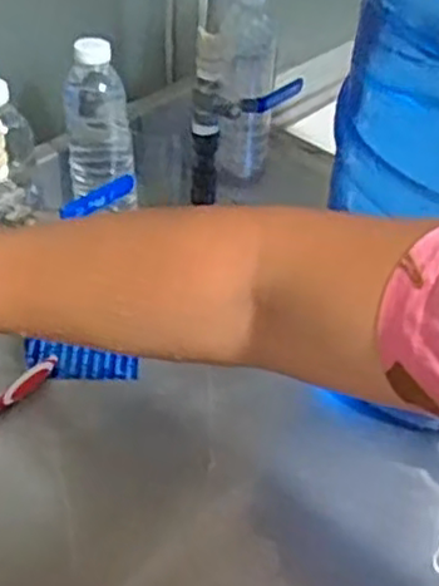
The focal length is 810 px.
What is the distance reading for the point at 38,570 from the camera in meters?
0.729

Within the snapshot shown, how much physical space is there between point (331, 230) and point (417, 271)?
0.185 feet

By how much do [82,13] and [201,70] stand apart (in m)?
0.237

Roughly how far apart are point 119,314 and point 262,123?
57.6 centimetres

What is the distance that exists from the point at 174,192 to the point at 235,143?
10.6cm

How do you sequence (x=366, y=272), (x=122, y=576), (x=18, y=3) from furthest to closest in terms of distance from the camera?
1. (x=18, y=3)
2. (x=122, y=576)
3. (x=366, y=272)

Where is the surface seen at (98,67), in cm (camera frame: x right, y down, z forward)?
(-10.5, -19.5, 73.4)

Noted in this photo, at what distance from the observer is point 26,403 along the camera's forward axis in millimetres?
686

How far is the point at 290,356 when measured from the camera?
0.377m

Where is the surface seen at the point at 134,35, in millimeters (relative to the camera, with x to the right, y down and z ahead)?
(-95, -288, 957)

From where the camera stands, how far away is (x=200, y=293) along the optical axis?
1.241 feet

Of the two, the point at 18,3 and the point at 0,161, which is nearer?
the point at 0,161

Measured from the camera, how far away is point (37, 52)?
36.32 inches

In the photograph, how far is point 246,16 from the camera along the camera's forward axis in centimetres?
85.4

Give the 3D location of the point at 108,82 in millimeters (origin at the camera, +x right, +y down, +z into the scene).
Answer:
(-99, -186, 750)

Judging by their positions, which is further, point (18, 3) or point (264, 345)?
point (18, 3)

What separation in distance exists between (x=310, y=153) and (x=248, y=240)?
0.647 metres

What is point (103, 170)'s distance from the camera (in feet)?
2.590

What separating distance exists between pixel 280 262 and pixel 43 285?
4.85 inches

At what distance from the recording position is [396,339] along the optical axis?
31.8cm

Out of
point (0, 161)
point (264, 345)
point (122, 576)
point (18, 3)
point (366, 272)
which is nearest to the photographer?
point (366, 272)

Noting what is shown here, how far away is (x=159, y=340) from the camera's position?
401 millimetres

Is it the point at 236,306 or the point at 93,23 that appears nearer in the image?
the point at 236,306
